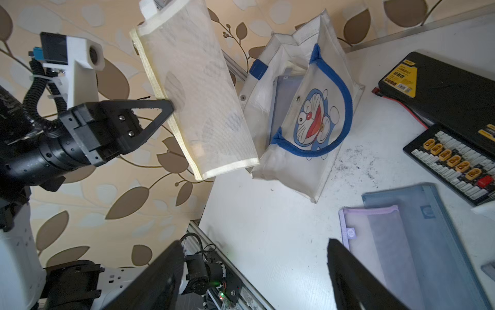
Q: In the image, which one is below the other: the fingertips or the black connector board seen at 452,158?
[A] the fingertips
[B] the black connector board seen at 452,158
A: A
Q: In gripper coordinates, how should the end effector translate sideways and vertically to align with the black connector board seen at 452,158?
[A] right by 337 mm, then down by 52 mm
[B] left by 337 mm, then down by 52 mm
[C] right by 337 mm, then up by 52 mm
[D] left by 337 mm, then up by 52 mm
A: A
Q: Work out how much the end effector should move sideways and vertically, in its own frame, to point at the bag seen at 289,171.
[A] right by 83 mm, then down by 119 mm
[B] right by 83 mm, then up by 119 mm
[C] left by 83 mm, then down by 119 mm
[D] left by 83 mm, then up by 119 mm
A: A
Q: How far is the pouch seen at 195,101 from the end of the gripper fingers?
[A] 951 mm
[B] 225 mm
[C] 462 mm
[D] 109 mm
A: B
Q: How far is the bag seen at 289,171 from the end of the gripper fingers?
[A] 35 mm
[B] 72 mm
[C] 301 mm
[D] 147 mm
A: C
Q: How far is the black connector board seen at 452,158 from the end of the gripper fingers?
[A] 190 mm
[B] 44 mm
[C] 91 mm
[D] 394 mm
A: D
